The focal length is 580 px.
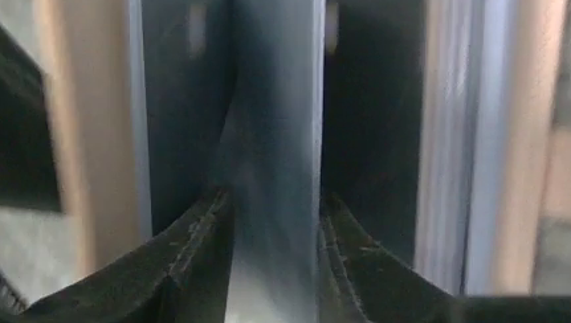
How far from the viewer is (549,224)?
143mm

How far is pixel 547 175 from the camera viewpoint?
5.50 inches

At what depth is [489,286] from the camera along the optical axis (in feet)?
0.498

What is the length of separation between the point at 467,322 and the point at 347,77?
0.121 meters

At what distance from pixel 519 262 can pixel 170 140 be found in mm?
93

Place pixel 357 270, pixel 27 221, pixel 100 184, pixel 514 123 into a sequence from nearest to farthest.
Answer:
pixel 357 270 → pixel 100 184 → pixel 514 123 → pixel 27 221

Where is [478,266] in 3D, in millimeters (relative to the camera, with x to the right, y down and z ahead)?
(51, 27, 151)

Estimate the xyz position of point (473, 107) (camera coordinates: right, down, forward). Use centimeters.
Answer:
(4.6, -1.3, 13.8)

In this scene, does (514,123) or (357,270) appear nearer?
(357,270)

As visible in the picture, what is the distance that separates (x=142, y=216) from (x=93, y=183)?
0.60 inches

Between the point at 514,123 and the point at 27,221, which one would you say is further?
the point at 27,221

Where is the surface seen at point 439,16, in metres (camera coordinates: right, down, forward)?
(0.036, -0.034, 0.132)

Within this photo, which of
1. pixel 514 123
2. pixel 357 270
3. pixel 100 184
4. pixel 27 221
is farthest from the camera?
pixel 27 221

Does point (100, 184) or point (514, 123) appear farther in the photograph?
point (514, 123)

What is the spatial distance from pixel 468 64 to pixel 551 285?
0.061m

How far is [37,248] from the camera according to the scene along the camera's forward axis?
0.282m

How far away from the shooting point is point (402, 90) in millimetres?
143

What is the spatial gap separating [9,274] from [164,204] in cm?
21.3

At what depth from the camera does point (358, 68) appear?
14.7 cm

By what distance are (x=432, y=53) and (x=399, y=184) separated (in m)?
0.036

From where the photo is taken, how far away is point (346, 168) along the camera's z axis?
158mm

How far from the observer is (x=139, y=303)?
7.5 centimetres

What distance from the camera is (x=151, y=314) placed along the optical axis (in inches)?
2.81
